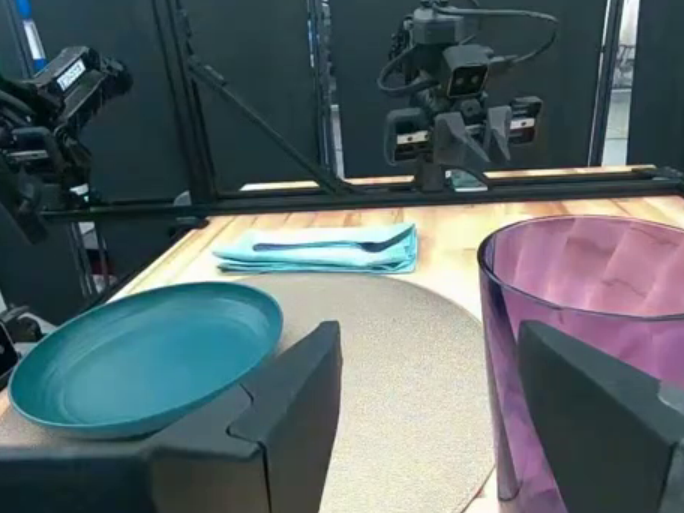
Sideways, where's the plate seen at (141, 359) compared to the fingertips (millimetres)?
Left 212 millimetres
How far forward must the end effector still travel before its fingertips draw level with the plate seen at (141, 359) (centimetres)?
Approximately 25.1 centimetres
